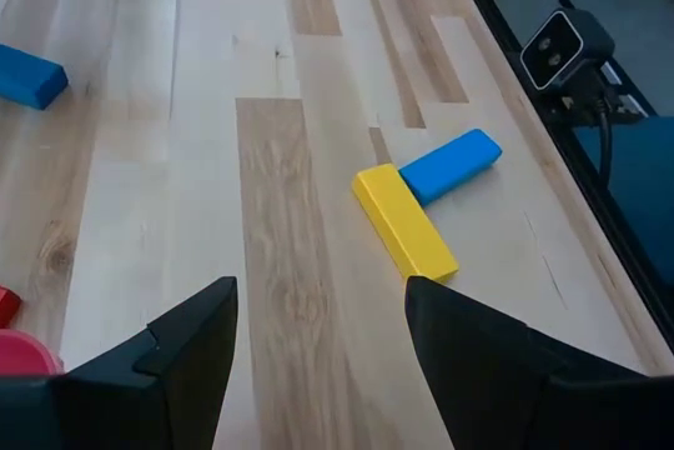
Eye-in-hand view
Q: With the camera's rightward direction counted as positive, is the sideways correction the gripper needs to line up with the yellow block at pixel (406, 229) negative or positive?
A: positive
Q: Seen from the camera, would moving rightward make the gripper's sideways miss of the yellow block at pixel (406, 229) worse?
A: no
